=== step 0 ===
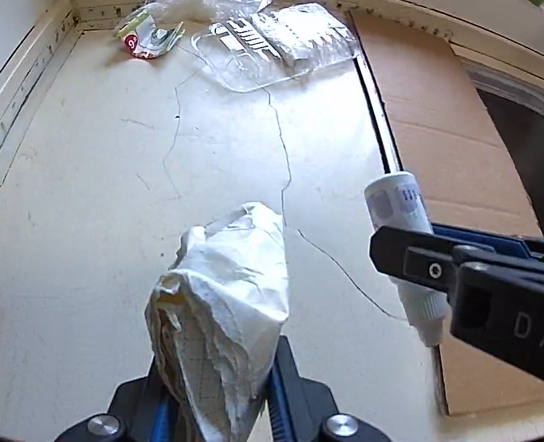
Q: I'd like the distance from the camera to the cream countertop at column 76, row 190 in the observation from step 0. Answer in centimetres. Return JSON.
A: {"result_cm": 30.1}
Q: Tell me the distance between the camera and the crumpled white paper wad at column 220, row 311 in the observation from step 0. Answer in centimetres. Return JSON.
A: {"result_cm": 9.4}
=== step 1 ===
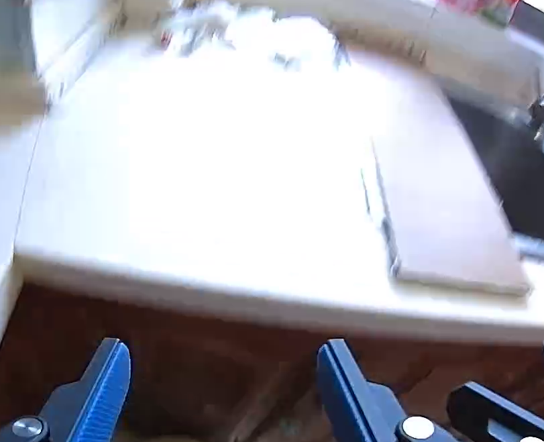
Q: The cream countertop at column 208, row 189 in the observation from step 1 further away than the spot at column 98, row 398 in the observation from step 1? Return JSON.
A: {"result": true}
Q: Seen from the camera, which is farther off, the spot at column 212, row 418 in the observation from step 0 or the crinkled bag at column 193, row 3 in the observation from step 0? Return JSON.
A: {"result": "crinkled bag at column 193, row 3 in the observation from step 0"}
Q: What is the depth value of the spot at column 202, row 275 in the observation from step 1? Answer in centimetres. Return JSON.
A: {"result_cm": 32.7}
